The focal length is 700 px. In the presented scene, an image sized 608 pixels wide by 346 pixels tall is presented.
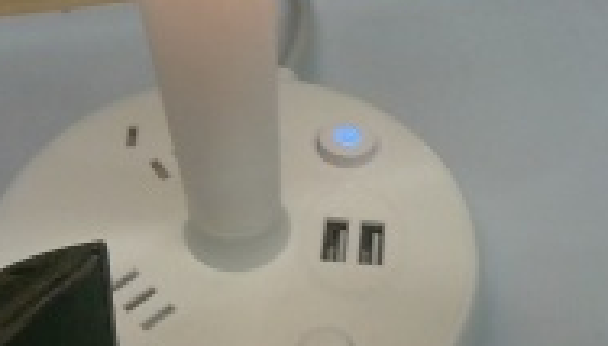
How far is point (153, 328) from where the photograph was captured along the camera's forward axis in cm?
15.1

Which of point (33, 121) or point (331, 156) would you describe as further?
point (33, 121)

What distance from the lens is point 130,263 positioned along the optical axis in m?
0.162

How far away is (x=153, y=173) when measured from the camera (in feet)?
0.594

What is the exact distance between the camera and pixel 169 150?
0.614ft

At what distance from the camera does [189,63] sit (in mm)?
125

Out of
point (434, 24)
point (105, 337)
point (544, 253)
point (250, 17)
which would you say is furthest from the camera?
point (434, 24)

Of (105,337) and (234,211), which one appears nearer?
(105,337)

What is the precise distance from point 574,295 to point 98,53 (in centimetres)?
18.0

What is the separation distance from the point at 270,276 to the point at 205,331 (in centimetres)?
1.9

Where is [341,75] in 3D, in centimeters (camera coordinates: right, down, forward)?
(1.4, -3.4, 25.4)

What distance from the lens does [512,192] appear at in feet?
0.711

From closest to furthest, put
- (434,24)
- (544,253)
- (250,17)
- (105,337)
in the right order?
(105,337) < (250,17) < (544,253) < (434,24)

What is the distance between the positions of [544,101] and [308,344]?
14.3 cm

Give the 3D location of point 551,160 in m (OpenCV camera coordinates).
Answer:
(0.082, -0.004, 0.227)

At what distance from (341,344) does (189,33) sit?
0.071 m

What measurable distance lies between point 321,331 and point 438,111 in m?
0.115

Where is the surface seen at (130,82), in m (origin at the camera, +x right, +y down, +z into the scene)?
(-0.057, -0.030, 0.250)

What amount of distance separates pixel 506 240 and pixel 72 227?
4.68 inches

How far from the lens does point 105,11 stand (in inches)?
10.91

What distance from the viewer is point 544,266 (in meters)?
0.197

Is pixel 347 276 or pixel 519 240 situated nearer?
pixel 347 276

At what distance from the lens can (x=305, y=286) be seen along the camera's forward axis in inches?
6.23
